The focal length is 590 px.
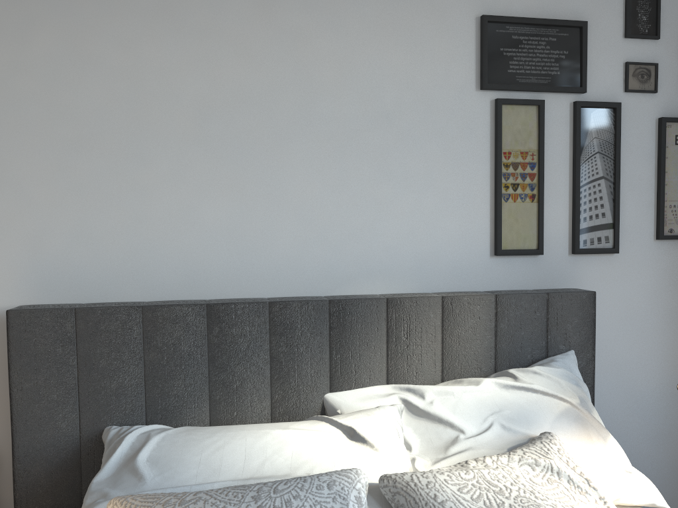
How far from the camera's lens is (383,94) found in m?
1.82

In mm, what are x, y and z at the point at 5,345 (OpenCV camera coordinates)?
(-940, 228, 1656)

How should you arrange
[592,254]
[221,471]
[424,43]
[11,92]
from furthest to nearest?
[592,254]
[424,43]
[11,92]
[221,471]

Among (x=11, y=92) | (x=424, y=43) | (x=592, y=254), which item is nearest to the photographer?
(x=11, y=92)

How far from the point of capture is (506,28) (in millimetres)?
1874

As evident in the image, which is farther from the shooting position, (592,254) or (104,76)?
(592,254)

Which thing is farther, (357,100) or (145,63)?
(357,100)

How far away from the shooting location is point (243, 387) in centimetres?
162

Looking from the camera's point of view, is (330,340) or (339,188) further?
(339,188)

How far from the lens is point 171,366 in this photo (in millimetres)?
1582

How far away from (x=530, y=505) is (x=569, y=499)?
114 mm

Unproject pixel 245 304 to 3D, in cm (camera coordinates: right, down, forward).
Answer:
(-26, 11, 161)

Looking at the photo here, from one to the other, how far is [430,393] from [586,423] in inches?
16.2

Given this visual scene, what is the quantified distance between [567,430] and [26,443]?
55.2 inches

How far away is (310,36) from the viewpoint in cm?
177

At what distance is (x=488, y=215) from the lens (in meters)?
1.90

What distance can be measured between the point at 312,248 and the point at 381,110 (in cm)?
48

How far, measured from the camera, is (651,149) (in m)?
2.00

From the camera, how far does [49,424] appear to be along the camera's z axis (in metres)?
1.53

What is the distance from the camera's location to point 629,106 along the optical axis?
1977 mm

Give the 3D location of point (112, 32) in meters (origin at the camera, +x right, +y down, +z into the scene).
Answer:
(-0.64, -0.66, 1.67)

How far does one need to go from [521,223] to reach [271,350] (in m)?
0.91

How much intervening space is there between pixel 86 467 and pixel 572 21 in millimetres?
1980
